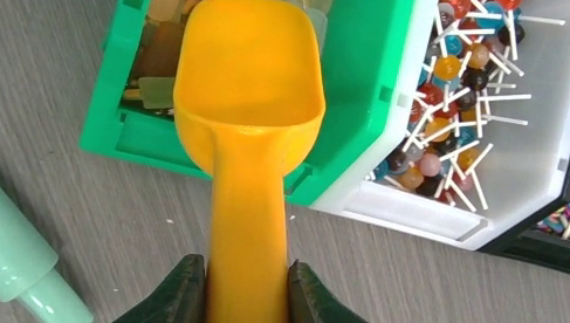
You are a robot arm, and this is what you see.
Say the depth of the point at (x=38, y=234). ~22.2 centimeters.
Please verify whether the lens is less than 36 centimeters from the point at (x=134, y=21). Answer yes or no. Yes.
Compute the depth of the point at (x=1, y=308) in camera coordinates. ~23.2 centimeters.
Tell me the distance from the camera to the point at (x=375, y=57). ~23.3 centimeters.
